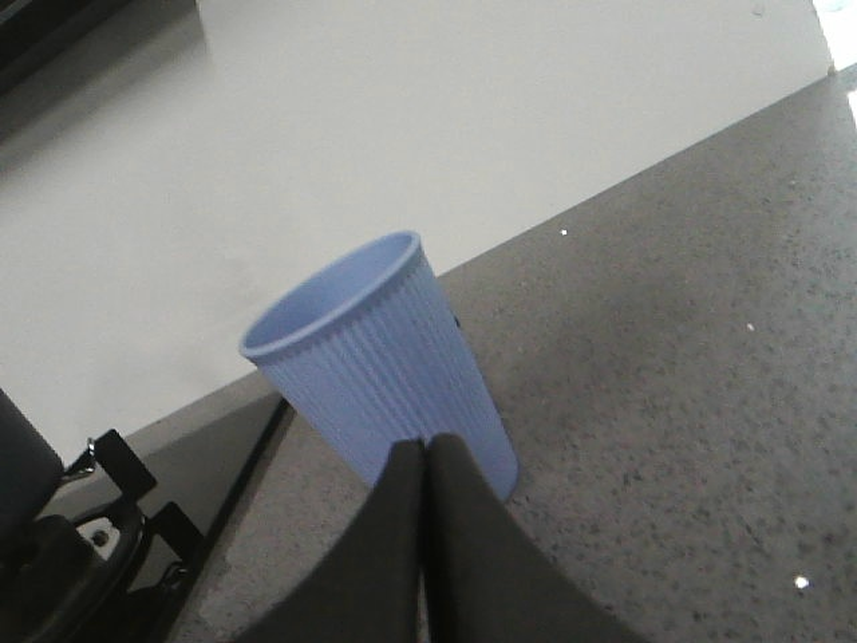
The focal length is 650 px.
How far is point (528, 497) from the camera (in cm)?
26.0
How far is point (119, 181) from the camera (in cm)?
57.8
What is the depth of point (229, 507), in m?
0.39
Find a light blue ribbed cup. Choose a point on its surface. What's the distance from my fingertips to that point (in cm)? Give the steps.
Where the fingertips would meet: at (437, 485), depth ~ 11.7 cm
Light blue ribbed cup: at (362, 347), depth ~ 22.5 cm
Ahead = object depth - fingertip depth = 22.5 - 11.7 = 10.8 cm
Right of the fingertips ~ -2.5 cm
Down from the fingertips ~ -1.8 cm
Straight-line distance = sqrt(ahead**2 + right**2 + down**2) = sqrt(10.8**2 + (-2.5)**2 + (-1.8)**2) = 11.2 cm
